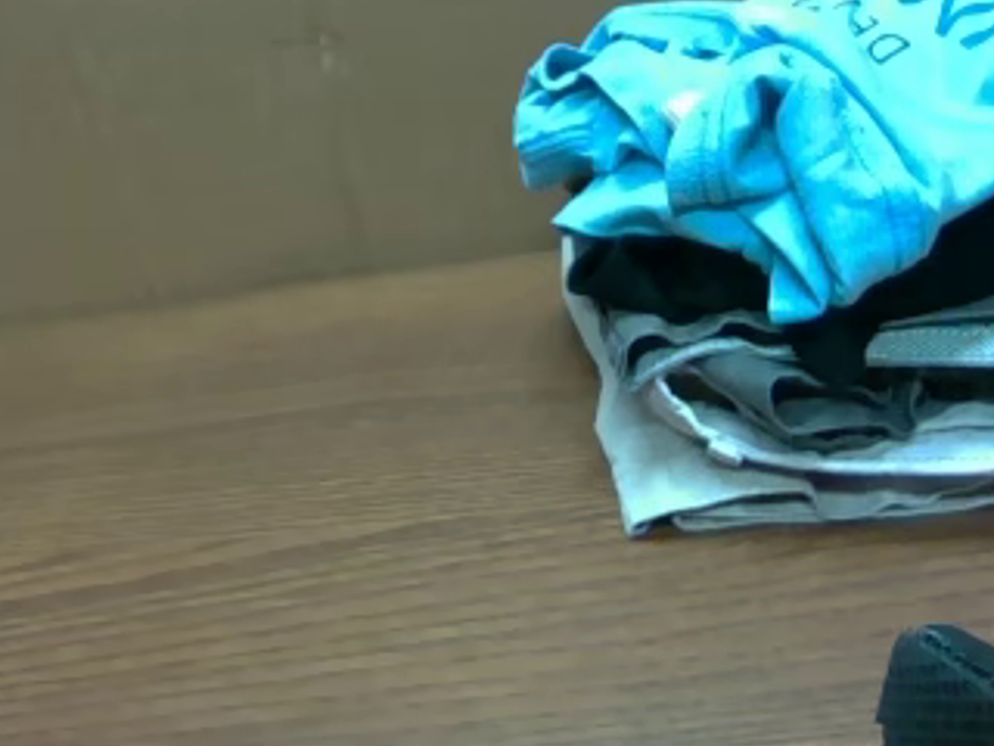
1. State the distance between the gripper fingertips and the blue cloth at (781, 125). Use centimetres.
27.8 cm
